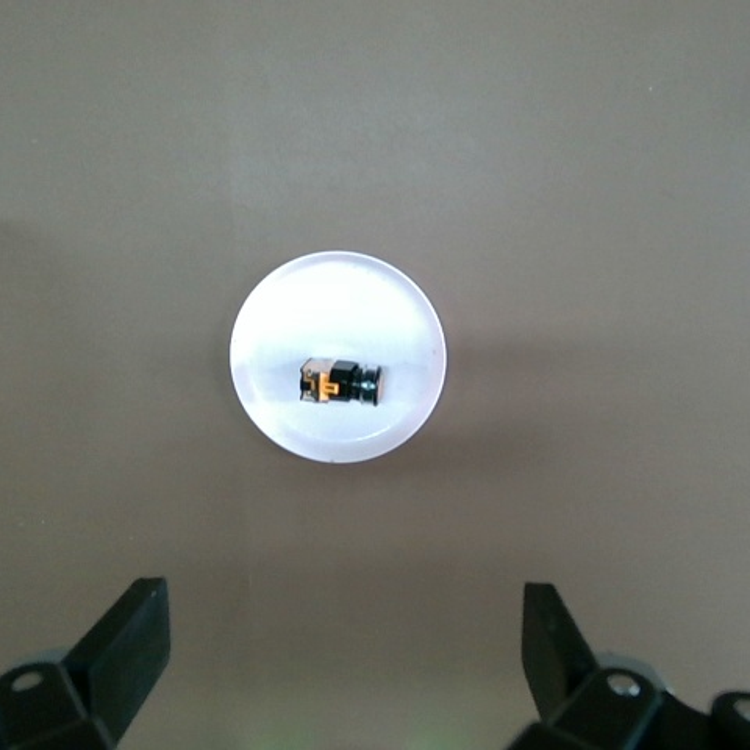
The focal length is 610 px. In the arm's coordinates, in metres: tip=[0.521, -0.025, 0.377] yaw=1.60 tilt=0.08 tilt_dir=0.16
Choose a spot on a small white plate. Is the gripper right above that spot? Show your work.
Small white plate: pixel (336, 305)
Where the gripper would land: (370, 361)
Offset right in the picture ≈ -0.029 m
Offset up in the picture ≈ 0.050 m
Picture right, in the arm's axes = (cos(yaw), sin(yaw)) = (cos(1.60), sin(1.60)) = (-0.029, 1.000)
Picture up, in the arm's axes = (-sin(yaw), cos(yaw)) = (-1.000, -0.029)
Move = offset right · picture right + offset up · picture up = -0.029 · (-0.029, 1.000) + 0.050 · (-1.000, -0.029) = (-0.049, -0.030) m
Target = tip + move = (0.521, -0.025) + (-0.049, -0.030) = (0.472, -0.055) m
Length of the move = √((-0.049)² + (-0.030)²) = 0.057 m
Lined up (within 0.02 m)? 0.057 ≥ 0.02, so no
